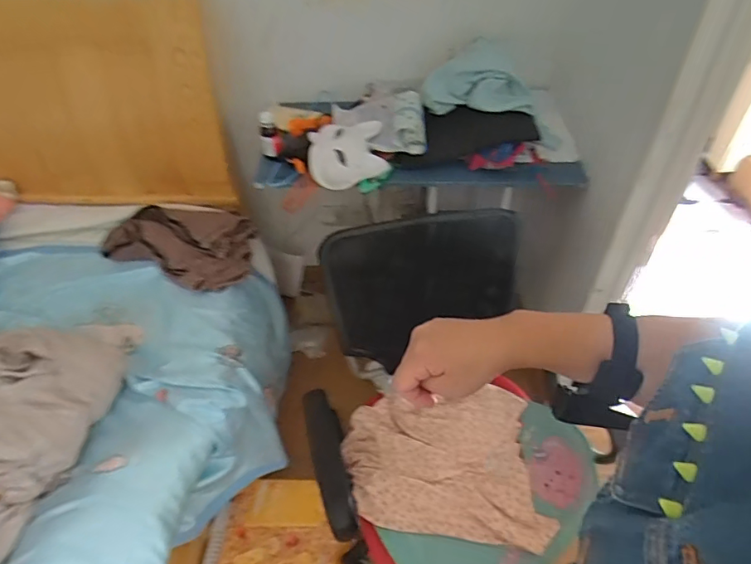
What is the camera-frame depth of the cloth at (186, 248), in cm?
135.9
